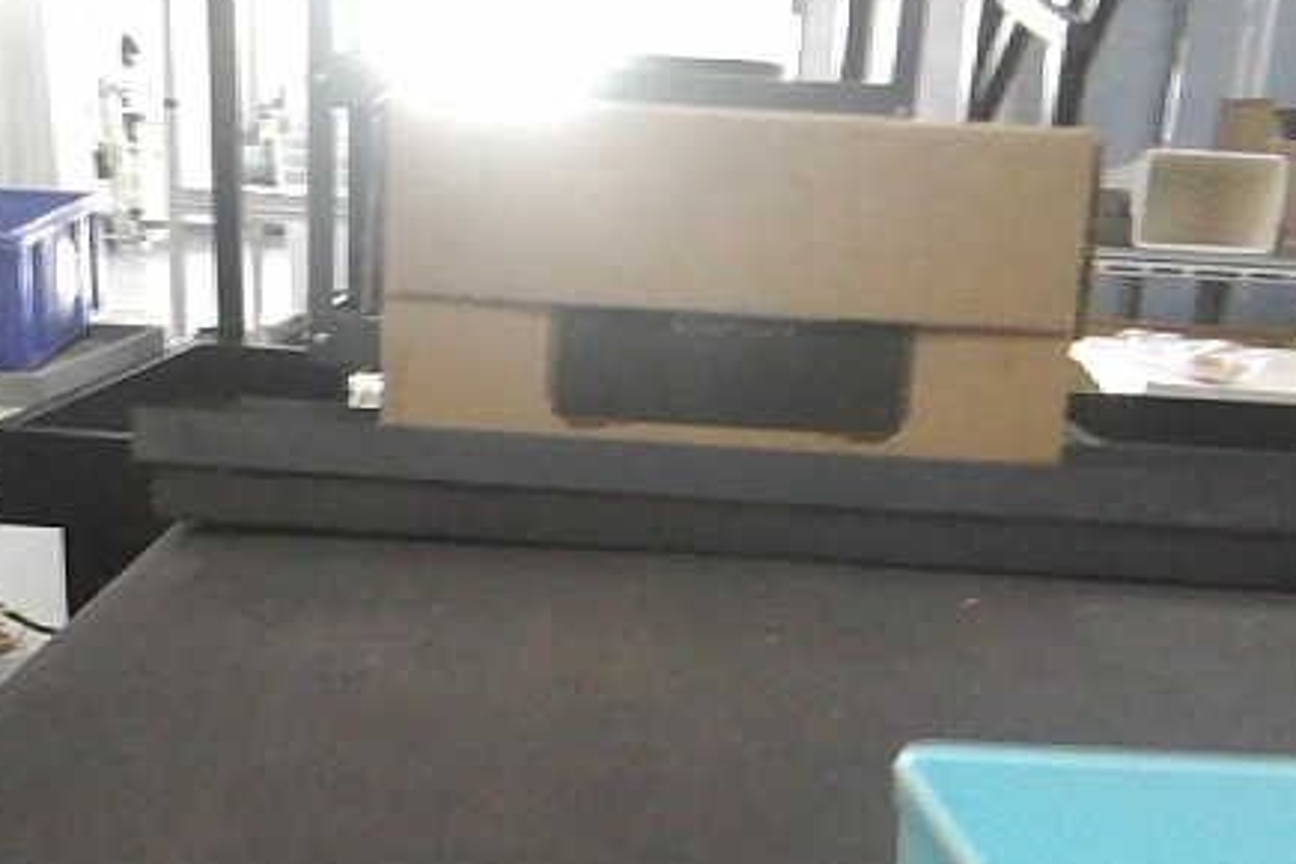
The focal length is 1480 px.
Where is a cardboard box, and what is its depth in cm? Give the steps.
Pixel: (761, 233)
Opposite edges: (388, 257), (1081, 296)
Size in pixels = √((1081 - 388)² + (296 - 257)²) = 694 px
Physical size ≈ 44.9 cm
Distance = focal length · physical size / size in pixels = 1480 · 44.9 / 694 = 95.8 cm
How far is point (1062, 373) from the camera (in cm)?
98.0
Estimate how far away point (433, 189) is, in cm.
95.1
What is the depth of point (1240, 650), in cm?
86.3
